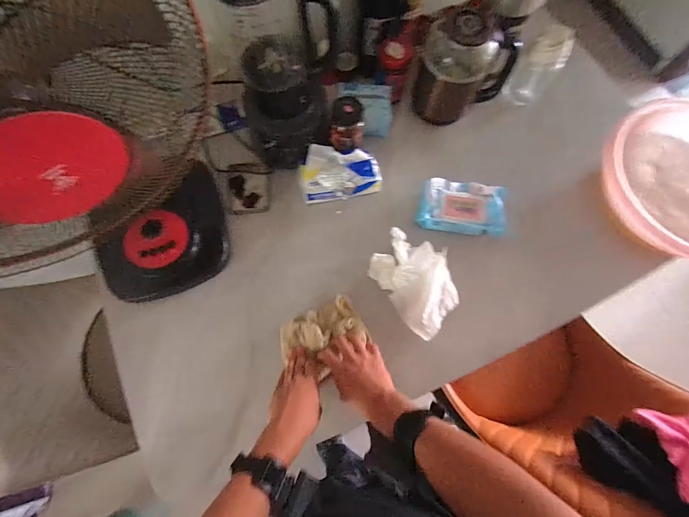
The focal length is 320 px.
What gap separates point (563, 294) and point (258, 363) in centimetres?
63.4

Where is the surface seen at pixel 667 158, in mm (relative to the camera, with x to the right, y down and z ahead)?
(694, -215, 697)

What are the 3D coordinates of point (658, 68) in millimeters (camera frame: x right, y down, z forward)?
(1664, -1007, 1720)

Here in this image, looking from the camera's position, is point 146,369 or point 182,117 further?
point 146,369

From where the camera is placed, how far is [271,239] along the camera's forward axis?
67.1cm

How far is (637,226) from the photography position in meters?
0.618

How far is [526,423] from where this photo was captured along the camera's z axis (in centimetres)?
91.4

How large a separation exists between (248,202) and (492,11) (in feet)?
2.085

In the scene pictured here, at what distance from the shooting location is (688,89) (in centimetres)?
177.2

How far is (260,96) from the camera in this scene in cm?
59.5

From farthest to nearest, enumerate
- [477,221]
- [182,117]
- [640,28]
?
[640,28] → [477,221] → [182,117]

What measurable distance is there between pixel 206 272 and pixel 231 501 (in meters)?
0.403

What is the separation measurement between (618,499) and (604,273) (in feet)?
1.302

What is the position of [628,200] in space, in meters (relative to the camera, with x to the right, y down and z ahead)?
(0.544, -0.112, 0.622)

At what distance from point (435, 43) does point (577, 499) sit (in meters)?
0.844

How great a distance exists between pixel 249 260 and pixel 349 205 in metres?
0.239

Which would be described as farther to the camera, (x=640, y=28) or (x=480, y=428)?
(x=640, y=28)

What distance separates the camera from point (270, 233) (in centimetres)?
67.7

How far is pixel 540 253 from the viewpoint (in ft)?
2.351

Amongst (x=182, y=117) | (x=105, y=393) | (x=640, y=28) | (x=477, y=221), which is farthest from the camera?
(x=640, y=28)

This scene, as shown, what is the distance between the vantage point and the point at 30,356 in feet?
2.385

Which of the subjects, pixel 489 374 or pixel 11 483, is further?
pixel 489 374

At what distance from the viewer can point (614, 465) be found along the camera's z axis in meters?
0.548
